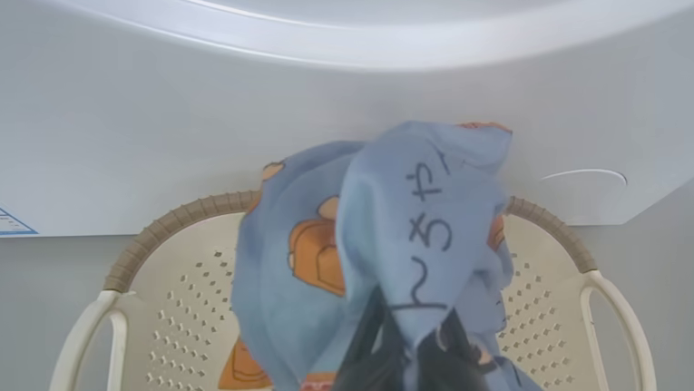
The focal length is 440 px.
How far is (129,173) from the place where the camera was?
0.303m

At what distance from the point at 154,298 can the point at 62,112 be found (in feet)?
0.374

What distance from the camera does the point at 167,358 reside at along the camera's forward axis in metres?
0.309

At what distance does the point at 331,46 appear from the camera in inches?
9.06

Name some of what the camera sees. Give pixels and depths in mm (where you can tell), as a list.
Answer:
- basket (159, 367): 300 mm
- clothes (405, 205)

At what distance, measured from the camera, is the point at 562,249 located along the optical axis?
28.1 cm

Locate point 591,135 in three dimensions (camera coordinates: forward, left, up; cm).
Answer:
(29.5, -17.4, 4.4)

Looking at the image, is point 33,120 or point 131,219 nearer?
point 33,120

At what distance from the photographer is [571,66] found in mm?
233

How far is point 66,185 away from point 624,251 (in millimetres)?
508

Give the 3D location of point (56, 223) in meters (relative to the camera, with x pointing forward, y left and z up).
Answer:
(0.355, 0.208, -0.022)

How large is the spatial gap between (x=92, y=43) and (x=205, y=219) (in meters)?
0.109

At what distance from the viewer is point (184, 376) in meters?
0.332

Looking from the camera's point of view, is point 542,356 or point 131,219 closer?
point 542,356

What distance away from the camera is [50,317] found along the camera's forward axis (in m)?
0.381

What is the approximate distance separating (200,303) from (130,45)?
0.189 metres

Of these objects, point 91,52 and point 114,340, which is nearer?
point 91,52

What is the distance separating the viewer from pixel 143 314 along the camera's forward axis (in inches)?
11.08
